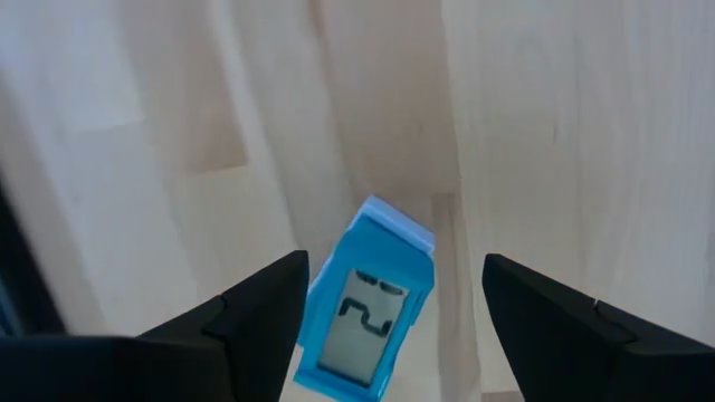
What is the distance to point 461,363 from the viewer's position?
0.176m

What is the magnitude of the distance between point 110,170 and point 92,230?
3.8 cm

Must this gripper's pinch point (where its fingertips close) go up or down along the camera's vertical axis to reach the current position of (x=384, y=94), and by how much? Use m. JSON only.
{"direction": "up", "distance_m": 0.064}

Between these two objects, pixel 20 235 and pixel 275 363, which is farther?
pixel 20 235

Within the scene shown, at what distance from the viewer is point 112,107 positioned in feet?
0.562

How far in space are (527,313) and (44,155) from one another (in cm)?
23.2

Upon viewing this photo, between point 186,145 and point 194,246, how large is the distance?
5.1 cm

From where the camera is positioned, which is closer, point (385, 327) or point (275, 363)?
point (275, 363)

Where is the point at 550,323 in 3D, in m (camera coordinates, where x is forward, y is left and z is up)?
(0.073, -0.039, -0.024)

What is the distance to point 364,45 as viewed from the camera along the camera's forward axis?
0.145m

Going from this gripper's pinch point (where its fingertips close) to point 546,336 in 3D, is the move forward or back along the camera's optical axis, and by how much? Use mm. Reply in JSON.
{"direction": "back", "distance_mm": 35}

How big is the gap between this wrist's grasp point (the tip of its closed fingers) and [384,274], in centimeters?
1.3

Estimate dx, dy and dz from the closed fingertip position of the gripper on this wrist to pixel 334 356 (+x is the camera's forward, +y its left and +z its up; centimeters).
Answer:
(2.5, 2.0, -3.8)

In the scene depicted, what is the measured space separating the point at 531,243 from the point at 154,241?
0.604 feet

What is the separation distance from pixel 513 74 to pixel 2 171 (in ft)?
0.848

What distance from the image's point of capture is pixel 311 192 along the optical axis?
166 mm

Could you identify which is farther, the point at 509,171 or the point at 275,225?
the point at 275,225

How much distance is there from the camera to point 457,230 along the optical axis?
0.521 feet

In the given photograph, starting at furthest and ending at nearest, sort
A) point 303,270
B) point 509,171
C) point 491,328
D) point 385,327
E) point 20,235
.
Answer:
point 20,235 > point 491,328 > point 509,171 > point 385,327 > point 303,270

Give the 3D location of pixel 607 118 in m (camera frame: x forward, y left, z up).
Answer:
(0.137, -0.094, 0.033)

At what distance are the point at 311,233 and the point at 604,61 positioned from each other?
0.137m

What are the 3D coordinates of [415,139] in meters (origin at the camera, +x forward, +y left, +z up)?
(0.151, -0.023, 0.027)

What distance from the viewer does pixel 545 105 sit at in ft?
0.458

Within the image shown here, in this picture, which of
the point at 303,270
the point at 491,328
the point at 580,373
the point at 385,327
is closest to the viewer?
the point at 580,373

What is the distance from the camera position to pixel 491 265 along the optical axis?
0.102 metres

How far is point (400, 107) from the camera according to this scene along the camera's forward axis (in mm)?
149

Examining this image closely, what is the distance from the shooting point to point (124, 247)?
192mm
